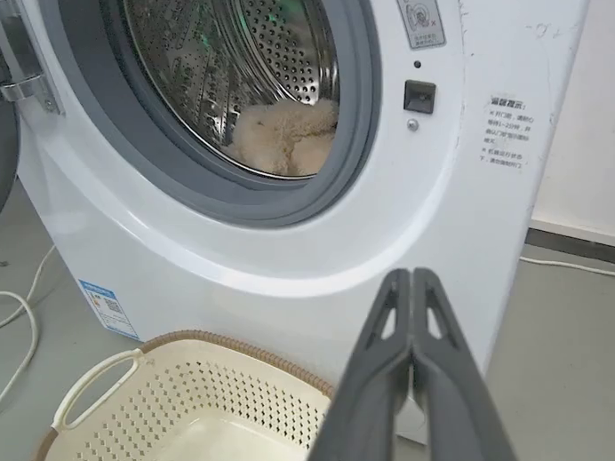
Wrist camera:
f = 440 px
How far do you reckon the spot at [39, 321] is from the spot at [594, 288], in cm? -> Approx. 104.3 cm.
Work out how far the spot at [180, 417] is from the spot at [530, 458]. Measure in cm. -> Approx. 49.3 cm.
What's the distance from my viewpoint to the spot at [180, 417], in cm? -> Approx. 64.0 cm.
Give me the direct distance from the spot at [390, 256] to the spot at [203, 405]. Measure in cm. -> Approx. 40.6 cm.
